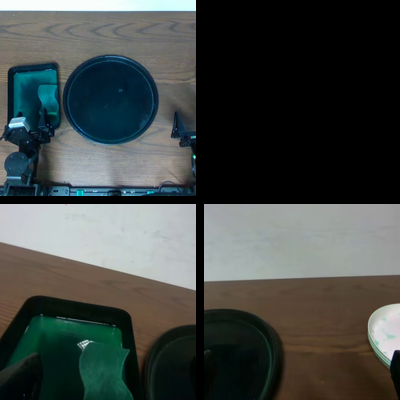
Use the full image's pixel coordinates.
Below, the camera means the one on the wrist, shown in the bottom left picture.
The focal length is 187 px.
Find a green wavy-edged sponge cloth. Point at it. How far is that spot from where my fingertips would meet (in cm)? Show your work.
Where the fingertips would meet: pixel (115, 363), depth ≈ 9.5 cm
Green wavy-edged sponge cloth: pixel (103, 371), depth ≈ 24.8 cm
Forward = object depth - fingertip depth = 24.8 - 9.5 = 15.3 cm
Right of the fingertips ≈ -1.7 cm
Down from the fingertips ≈ 6.6 cm
Distance = sqrt(forward^2 + right^2 + down^2) = sqrt(15.3^2 + (-1.7)^2 + 6.6^2) = 16.7 cm
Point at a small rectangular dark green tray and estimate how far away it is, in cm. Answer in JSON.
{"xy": [129, 328], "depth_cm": 33.4}
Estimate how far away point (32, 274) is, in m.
0.48
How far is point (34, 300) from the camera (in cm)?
33.0
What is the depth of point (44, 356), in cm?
27.8
